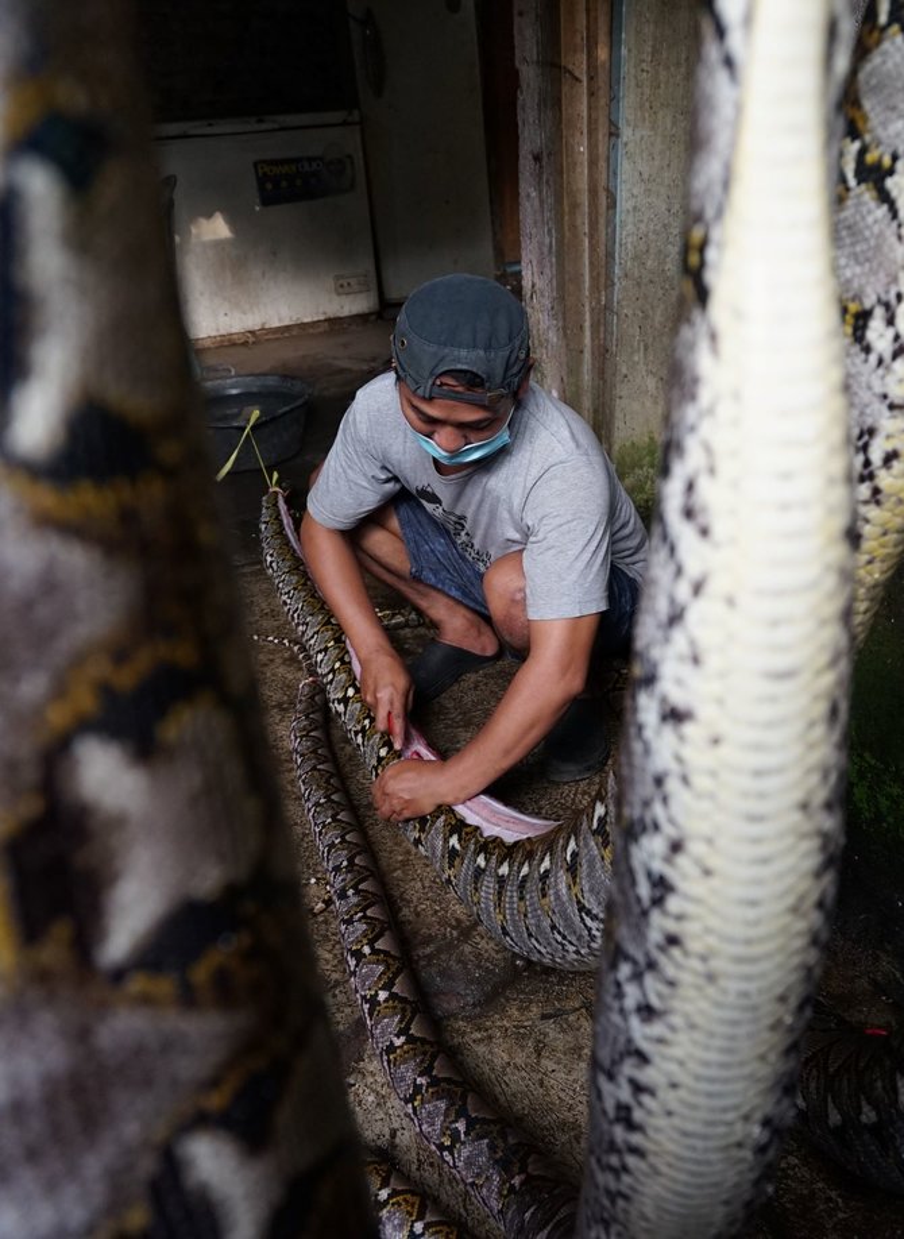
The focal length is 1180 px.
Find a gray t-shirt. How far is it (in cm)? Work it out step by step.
Location: (497, 496)
Opposite edges: (335, 442), (645, 544)
Span in the image = √((645 - 335)² + (544 - 442)²) = 326 px
True span ≈ 51.5 cm
Distance from the camera = focal length · true span / span in the image = 1180 · 51.5 / 326 = 186.4 cm
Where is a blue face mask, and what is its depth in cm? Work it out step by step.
Location: (468, 447)
Opposite edges: (425, 451), (510, 440)
Span in the image = √((510 - 425)² + (451 - 440)²) = 86 px
True span ≈ 12.8 cm
Distance from the camera = focal length · true span / span in the image = 1180 · 12.8 / 86 = 175.6 cm
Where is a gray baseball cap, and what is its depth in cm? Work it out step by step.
Location: (462, 338)
Opposite edges: (393, 331), (529, 344)
Span in the image = √((529 - 393)² + (344 - 331)²) = 137 px
True span ≈ 19.3 cm
Distance from the camera = focal length · true span / span in the image = 1180 · 19.3 / 137 = 166.2 cm
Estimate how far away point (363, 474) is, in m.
2.104
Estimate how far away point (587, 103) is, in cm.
234.5
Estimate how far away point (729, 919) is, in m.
0.915
